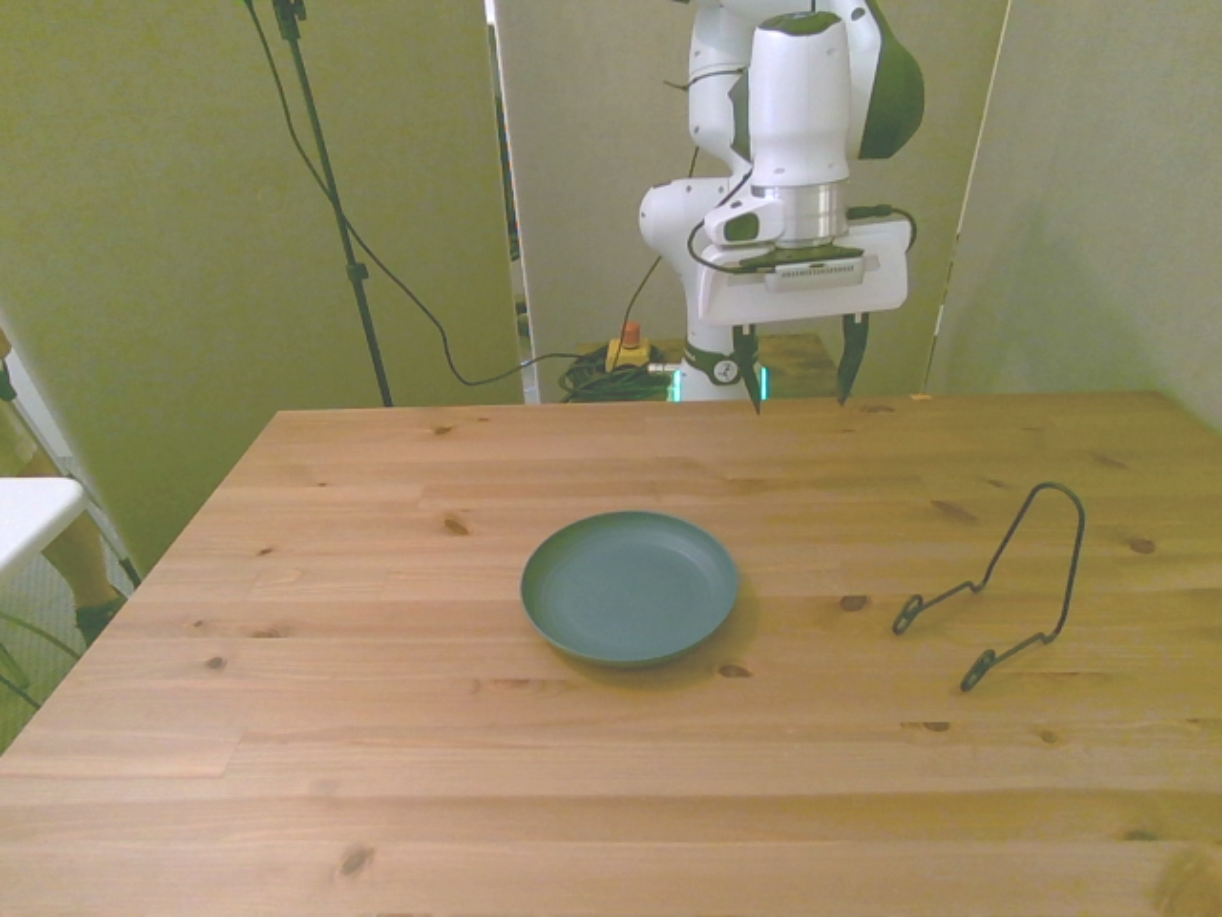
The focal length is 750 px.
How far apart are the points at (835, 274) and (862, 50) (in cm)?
20.9
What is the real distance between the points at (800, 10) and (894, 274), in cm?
32.4
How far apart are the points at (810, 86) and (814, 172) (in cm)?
6.6
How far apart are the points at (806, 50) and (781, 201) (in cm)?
11.5
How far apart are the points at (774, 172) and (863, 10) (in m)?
0.24
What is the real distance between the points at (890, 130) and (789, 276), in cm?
16.1
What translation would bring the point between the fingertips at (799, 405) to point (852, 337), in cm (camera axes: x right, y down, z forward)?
4.1, -6.4, -4.5
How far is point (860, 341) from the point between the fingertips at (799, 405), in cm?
8.9
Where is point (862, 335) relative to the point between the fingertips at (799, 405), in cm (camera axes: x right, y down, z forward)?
5.0, -6.5, -4.6
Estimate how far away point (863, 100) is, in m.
0.68
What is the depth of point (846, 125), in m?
0.63
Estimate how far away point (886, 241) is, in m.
0.68
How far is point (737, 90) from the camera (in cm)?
67.9
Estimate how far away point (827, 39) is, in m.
0.59
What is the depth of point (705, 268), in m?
0.69
